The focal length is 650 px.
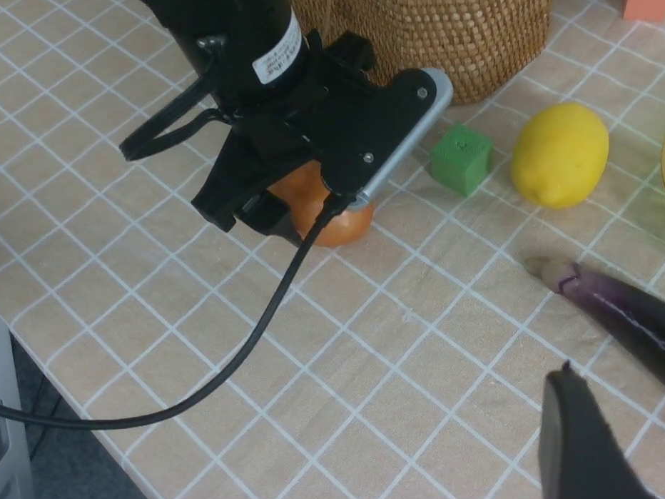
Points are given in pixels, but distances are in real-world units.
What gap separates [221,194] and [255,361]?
0.134 metres

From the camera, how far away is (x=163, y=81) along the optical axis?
0.616 meters

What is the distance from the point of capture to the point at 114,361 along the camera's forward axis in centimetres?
46.7

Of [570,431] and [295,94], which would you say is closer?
[570,431]

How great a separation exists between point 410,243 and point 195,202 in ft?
0.576

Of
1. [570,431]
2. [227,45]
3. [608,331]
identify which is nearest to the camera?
[570,431]

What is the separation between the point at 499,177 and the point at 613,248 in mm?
103

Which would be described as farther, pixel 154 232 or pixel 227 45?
pixel 154 232

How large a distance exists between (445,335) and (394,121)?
0.178 metres

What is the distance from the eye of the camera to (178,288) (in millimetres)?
492

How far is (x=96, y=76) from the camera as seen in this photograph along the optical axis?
2.072ft

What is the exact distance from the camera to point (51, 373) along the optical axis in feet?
1.543

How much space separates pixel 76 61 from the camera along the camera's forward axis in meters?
0.647

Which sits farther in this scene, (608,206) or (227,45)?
(608,206)

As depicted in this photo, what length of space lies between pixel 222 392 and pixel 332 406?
76 millimetres

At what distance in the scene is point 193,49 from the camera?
0.308 m

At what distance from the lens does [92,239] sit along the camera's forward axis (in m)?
0.528

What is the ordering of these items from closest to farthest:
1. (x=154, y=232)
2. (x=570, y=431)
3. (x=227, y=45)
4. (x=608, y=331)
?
(x=570, y=431) < (x=227, y=45) < (x=608, y=331) < (x=154, y=232)

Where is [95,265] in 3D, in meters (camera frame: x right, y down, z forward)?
(-0.180, 0.013, 0.513)

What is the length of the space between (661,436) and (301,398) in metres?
0.228

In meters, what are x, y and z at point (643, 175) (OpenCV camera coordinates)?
(0.242, -0.058, 0.489)

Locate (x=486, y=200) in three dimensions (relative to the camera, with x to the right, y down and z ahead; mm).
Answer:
(120, -38, 497)

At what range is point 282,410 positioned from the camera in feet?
1.410
